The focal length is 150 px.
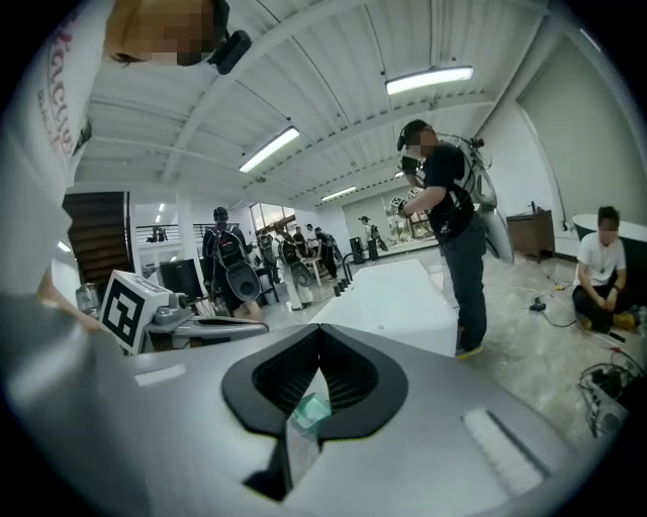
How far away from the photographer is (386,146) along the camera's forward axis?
2.840m

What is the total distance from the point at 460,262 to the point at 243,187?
403.1cm

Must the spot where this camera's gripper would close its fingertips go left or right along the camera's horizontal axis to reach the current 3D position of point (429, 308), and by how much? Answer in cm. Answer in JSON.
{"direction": "right", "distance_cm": 49.1}

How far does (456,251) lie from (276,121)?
8.316 feet

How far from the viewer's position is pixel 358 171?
3.859 meters

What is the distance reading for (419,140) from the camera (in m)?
0.654

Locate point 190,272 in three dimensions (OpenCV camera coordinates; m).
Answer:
(-1.543, 0.184, 1.424)

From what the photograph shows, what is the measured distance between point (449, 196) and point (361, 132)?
2.167m

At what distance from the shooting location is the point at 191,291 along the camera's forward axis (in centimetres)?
140.8

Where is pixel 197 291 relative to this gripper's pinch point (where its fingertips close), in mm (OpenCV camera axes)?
(-1487, 363, 1367)

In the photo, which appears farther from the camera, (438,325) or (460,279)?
(460,279)

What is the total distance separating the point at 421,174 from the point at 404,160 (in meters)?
0.125

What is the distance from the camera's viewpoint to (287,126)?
1.821 m

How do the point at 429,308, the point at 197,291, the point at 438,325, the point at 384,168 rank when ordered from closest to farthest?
the point at 438,325, the point at 429,308, the point at 197,291, the point at 384,168

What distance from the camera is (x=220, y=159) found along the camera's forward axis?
2023mm

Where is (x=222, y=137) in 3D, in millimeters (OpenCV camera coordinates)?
(-1454, -1711, 1615)

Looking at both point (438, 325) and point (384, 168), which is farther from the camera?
point (384, 168)

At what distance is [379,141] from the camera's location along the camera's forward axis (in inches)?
103.72

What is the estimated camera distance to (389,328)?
1.853 feet

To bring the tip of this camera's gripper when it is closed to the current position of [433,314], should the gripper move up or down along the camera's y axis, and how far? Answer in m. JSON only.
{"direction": "down", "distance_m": 0.195}

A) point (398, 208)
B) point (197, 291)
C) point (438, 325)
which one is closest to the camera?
point (438, 325)

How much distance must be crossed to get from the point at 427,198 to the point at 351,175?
3.839m

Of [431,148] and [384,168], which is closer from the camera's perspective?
[431,148]

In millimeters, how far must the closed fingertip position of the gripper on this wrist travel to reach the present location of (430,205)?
898

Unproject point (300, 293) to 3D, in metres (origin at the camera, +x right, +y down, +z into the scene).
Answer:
(-0.413, 0.664, 2.654)

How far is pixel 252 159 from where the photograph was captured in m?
1.902

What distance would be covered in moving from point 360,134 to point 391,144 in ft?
4.067
